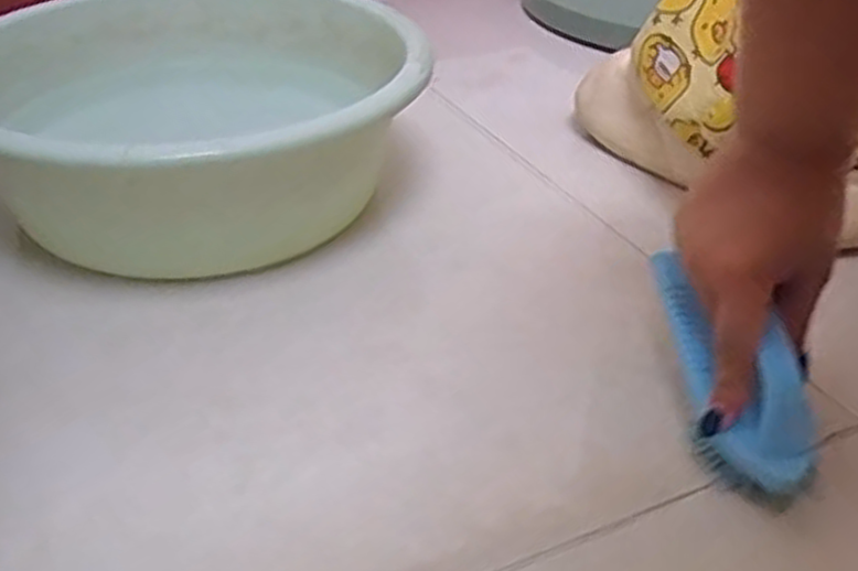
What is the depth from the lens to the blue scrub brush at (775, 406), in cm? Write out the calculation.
Edge pixels: (674, 251), (730, 483)
Physical span across the view ≈ 12.0 cm
Span in the image = sqrt((730 - 674)^2 + (483 - 251)^2) = 239 px
Focal length ≈ 820 px
Depth = focal length * physical span / span in the image = 820 * 12.0 / 239 = 41.2 cm
